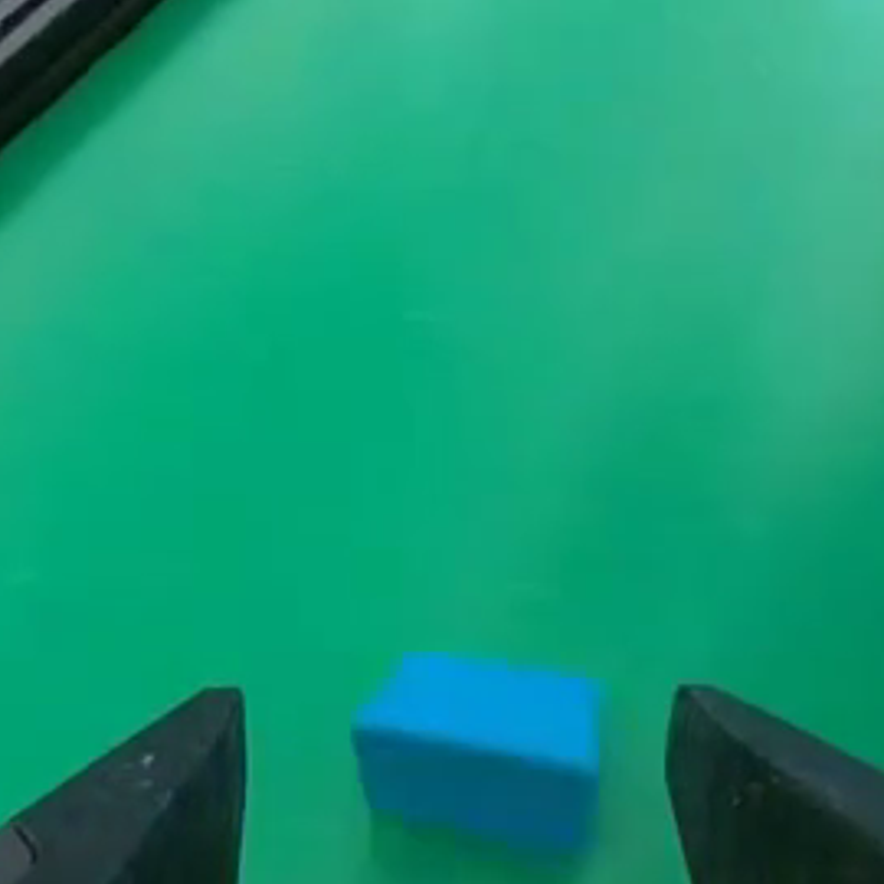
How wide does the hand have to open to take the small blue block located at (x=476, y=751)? 3.0 cm
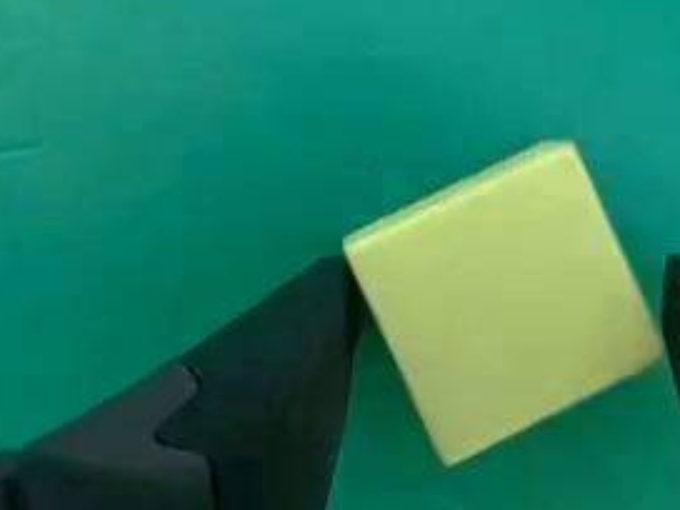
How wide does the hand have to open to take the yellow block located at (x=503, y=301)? 3.0 cm
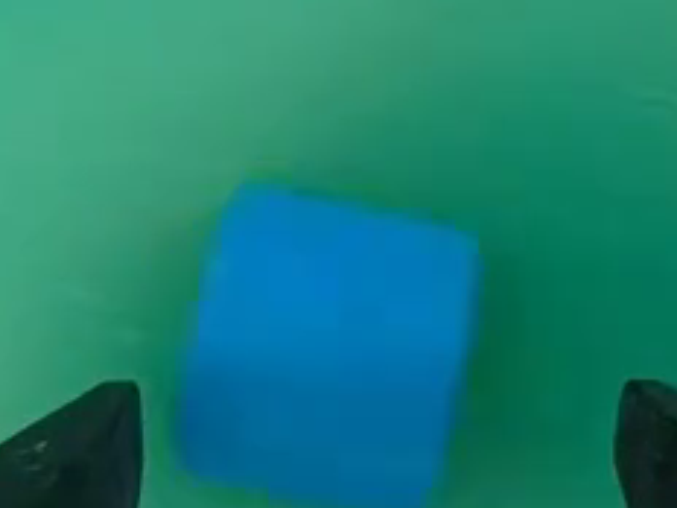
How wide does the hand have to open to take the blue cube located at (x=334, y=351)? 3.1 cm
